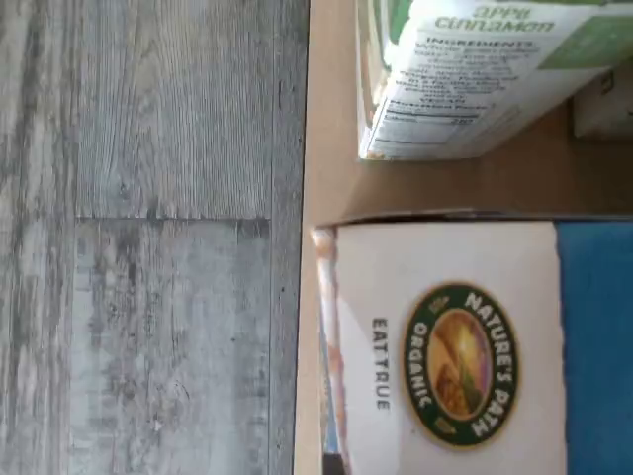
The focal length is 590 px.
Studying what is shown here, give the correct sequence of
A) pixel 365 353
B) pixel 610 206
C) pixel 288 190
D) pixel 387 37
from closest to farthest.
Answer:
pixel 365 353 → pixel 387 37 → pixel 610 206 → pixel 288 190

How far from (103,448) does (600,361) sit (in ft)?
1.201

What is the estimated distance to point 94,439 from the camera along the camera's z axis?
1.308 ft

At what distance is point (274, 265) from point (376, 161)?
117 mm

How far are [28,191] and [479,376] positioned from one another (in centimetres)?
38.0

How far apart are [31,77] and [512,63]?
364mm

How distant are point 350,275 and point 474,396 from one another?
0.032m

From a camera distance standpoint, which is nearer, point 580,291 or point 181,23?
point 580,291

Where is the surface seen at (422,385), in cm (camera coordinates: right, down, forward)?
(1.8, 2.5, 11.1)

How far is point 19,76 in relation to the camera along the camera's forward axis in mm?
412

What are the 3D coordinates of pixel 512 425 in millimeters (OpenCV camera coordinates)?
(35, 33, 111)

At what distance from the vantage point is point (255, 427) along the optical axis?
0.395m

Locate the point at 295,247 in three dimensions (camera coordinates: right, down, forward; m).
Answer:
(-0.020, 0.000, 0.398)

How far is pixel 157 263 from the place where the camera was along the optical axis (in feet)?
1.315

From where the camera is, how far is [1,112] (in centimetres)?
41.1

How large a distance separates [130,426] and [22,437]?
7.4 cm

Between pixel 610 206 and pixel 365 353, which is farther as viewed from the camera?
pixel 610 206

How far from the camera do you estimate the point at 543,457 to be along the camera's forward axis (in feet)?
0.362

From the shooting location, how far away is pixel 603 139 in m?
0.305

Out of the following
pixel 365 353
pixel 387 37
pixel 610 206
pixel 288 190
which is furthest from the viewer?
pixel 288 190

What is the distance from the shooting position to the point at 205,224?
0.401 meters

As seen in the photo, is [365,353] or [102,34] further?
[102,34]

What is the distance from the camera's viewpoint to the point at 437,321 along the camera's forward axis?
0.366 feet
